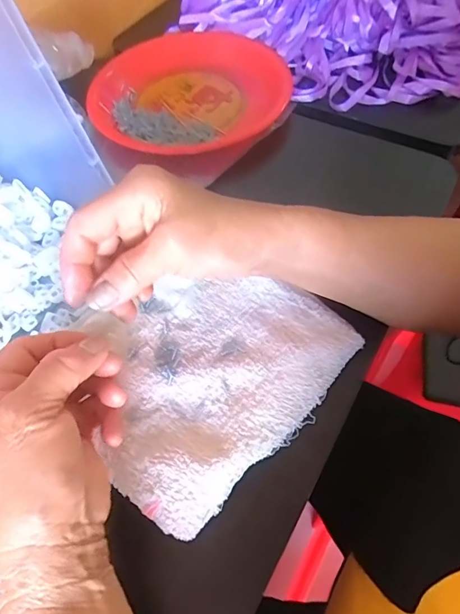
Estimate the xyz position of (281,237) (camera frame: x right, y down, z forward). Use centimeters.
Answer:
(3.2, -4.3, 26.4)

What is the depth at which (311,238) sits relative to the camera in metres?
0.272

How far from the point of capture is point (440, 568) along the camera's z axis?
0.483 meters

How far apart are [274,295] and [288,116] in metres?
0.276

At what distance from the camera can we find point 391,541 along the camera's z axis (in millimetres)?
512

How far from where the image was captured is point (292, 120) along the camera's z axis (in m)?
0.517

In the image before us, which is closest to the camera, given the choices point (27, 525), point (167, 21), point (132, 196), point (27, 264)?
point (27, 525)

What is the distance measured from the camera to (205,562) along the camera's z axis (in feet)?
0.945

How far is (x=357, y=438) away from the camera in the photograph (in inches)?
22.12

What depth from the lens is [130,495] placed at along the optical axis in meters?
0.272

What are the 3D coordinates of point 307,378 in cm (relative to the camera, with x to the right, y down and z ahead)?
(5.4, 5.0, 30.4)

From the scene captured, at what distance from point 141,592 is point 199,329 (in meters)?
0.175

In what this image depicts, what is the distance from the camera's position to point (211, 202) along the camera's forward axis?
0.824ft

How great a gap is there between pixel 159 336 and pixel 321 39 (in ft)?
1.422

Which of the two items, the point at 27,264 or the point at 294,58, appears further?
the point at 294,58

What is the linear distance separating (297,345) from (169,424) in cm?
10.6

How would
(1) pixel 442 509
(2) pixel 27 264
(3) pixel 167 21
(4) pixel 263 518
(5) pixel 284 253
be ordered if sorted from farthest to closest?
1. (3) pixel 167 21
2. (1) pixel 442 509
3. (2) pixel 27 264
4. (4) pixel 263 518
5. (5) pixel 284 253

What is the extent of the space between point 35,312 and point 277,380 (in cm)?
20.5

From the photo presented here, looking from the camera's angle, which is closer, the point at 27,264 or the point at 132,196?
the point at 132,196

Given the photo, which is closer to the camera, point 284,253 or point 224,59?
point 284,253

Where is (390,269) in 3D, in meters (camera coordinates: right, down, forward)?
(0.106, -0.025, 0.284)

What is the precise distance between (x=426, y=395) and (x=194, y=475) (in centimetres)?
42.8

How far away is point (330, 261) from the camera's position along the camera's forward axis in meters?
0.283
